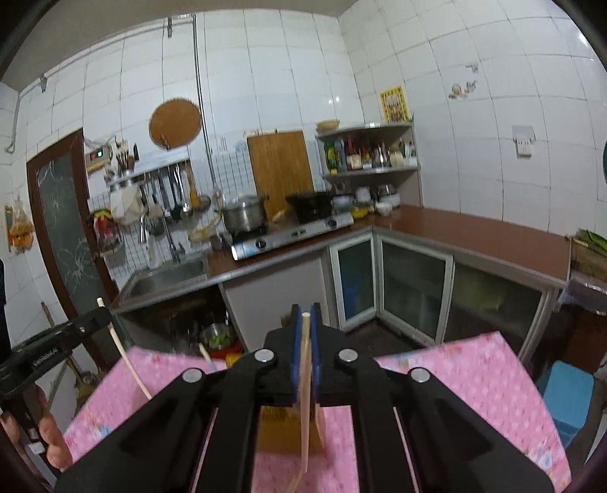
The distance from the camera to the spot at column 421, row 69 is 1103 millimeters.
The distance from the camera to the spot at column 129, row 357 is 499 millimeters.
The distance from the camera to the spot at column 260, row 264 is 1084 millimeters.
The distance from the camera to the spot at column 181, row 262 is 1303 millimeters.
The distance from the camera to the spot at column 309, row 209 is 1378 millimeters.
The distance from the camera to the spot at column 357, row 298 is 1449 millimeters.
